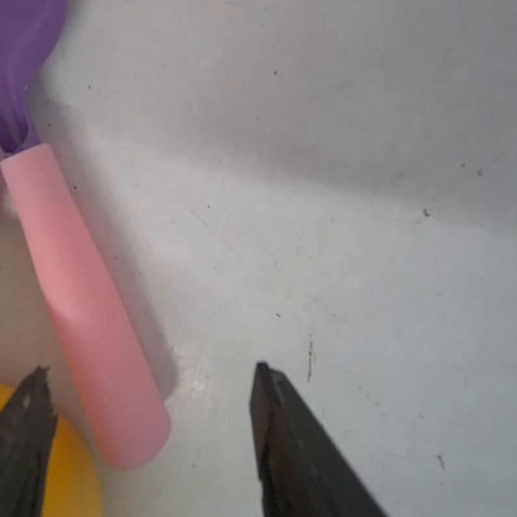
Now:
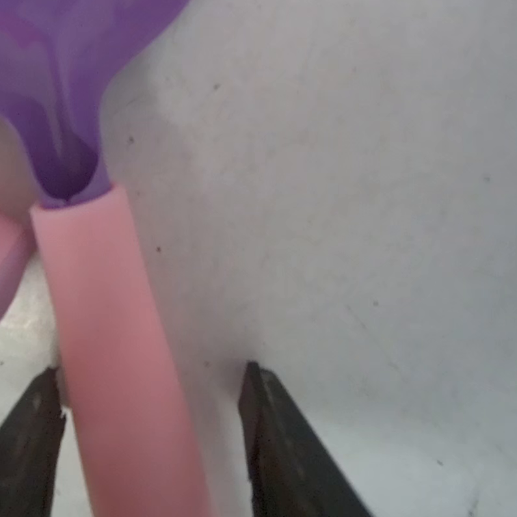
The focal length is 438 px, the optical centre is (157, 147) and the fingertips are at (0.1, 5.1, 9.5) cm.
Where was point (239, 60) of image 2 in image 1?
[99, 71]
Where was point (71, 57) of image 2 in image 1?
[7, 82]
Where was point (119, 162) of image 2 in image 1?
[44, 134]
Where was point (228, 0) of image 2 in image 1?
[87, 39]
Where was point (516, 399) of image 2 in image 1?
[318, 264]
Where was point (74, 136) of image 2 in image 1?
[17, 120]
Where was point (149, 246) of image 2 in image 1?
[69, 184]
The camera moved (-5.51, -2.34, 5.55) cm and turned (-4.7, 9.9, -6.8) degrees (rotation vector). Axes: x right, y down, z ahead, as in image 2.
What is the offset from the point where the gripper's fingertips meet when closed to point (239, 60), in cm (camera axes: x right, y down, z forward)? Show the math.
Match in image 1: (99, 71)
Lens distortion: small
Without the rotation = (99, 71) rotated by (4.7, -9.9, 6.8) degrees = (30, 18)
Shift in x = 30 - 239 = -209 px
Pixels from centre = 30 - 157 = -127 px
Depth = (focal length · move right - pixels from centre · move ahead) / shift = (438 · (-5.51) - (-127) · 5.55) / (-209) = (-2413.38 - (-704.85)) / (-209) = -1708.53 / (-209) = 8.2 cm
Right of the camera = (x - centre x) · depth / focal length = (239 - 157) · 8.2 / 438 = 1.5 cm
Down from the camera = (y - centre y) · depth / focal length = (60 - 147) · 8.2 / 438 = -1.6 cm
Offset = (right, down, depth) - fingertips = (1.5, -1.6, 8.2) - (0.1, 5.1, 9.5) = (1.4, -6.7, -1.3) cm
Between the fingers? no
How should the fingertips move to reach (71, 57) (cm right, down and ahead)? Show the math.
Match in image 1: (7, 82)
Lens distortion: small
Without the rotation = (7, 82) rotated by (4.7, -9.9, 6.8) degrees = (-75, 14)
Shift in x = -75 - 71 = -146 px
Pixels from centre = -75 - 157 = -232 px
Depth = (focal length · move right - pixels from centre · move ahead) / shift = (438 · (-5.51) - (-232) · 5.55) / (-146) = (-2413.38 - (-1287.6)) / (-146) = -1125.78 / (-146) = 7.7 cm
Right of the camera = (x - centre x) · depth / focal length = (71 - 157) · 7.7 / 438 = -1.5 cm
Down from the camera = (y - centre y) · depth / focal length = (57 - 147) · 7.7 / 438 = -1.6 cm
Offset = (right, down, depth) - fingertips = (-1.5, -1.6, 7.7) - (0.1, 5.1, 9.5) = (-1.6, -6.7, -1.8) cm
Between the fingers? no
